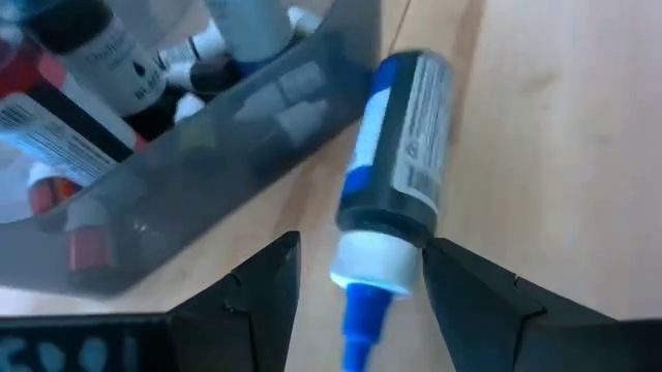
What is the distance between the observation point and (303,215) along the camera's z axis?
148 mm

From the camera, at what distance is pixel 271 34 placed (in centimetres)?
16.1

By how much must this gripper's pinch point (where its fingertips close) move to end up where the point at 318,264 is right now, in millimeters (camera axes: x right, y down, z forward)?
(-16, 11, 25)

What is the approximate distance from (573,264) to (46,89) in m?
0.195

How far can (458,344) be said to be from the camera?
0.083 m

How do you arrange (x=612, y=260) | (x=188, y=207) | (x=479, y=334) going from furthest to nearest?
(x=188, y=207) → (x=612, y=260) → (x=479, y=334)

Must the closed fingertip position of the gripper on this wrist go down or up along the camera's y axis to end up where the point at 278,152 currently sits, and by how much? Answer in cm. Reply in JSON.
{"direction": "up", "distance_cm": 3.6}

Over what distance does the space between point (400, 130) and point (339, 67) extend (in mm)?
44

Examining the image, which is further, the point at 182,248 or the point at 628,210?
the point at 182,248

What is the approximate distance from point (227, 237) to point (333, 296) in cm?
5.7

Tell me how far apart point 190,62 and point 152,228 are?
0.347ft

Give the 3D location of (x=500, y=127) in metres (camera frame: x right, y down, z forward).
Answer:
(0.074, -0.028, 0.148)

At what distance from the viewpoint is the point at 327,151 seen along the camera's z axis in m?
0.163

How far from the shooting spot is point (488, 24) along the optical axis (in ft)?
0.605

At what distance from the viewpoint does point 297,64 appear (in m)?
0.124

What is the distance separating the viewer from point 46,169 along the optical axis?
0.542 ft

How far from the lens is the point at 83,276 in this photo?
0.417 ft

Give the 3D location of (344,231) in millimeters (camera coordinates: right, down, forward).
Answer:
(4, 14, 109)

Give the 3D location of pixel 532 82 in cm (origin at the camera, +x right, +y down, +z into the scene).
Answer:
(9.4, -5.1, 15.8)

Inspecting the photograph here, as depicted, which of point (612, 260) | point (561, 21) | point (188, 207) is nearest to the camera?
point (612, 260)

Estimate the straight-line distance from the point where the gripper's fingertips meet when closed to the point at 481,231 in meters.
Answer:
0.049

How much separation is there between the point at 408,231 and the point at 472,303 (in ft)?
0.101

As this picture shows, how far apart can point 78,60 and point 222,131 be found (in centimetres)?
7.8

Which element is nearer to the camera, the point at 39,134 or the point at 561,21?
the point at 39,134

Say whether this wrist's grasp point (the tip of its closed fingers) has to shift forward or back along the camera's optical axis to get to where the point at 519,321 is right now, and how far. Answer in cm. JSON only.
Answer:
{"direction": "back", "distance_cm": 4.9}

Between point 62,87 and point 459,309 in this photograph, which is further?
point 62,87

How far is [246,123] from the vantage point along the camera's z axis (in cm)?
12.8
